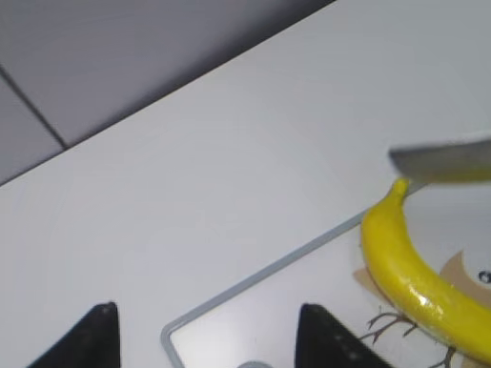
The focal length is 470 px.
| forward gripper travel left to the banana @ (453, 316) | 7 in. |
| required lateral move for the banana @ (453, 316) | Right. |
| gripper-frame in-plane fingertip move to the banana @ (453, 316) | Right: 6 in; down: 4 in. |
